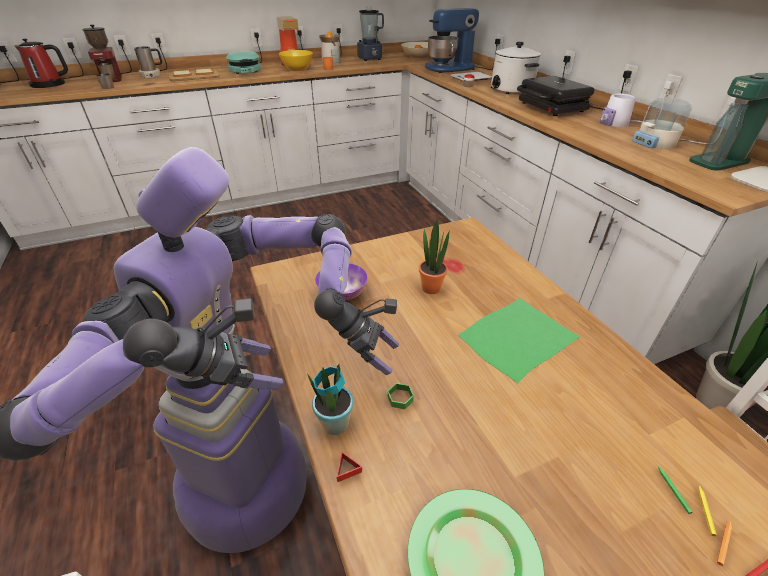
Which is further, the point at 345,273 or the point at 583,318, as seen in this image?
the point at 583,318

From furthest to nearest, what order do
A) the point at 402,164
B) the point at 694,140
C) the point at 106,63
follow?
the point at 402,164 > the point at 106,63 > the point at 694,140

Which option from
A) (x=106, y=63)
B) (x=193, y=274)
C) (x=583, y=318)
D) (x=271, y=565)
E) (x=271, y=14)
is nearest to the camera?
(x=193, y=274)

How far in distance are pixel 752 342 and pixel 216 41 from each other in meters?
3.45

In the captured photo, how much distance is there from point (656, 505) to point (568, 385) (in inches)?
11.11

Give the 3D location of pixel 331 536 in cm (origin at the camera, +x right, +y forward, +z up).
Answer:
(-17.7, 142.1, -83.8)

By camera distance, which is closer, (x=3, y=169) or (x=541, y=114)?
(x=541, y=114)

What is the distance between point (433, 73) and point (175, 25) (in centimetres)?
173.6

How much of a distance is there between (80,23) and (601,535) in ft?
11.72

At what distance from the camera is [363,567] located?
692mm

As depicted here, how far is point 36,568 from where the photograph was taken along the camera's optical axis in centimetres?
134.3

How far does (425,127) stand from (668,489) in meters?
2.65

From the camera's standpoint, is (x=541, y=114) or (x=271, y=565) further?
(x=541, y=114)

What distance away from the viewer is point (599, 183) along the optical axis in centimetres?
175.4

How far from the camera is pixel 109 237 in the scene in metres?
2.91

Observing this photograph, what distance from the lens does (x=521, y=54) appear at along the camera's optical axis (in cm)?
229.9

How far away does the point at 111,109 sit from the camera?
8.234 feet

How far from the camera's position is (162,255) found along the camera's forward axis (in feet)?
2.73

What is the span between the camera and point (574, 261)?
204.7cm

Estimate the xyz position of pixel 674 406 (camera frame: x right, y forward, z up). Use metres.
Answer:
(0.650, 0.942, -0.265)

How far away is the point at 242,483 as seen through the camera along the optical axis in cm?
123.8

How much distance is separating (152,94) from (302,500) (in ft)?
8.12

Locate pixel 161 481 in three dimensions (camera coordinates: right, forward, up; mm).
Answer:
(-828, 1566, -720)
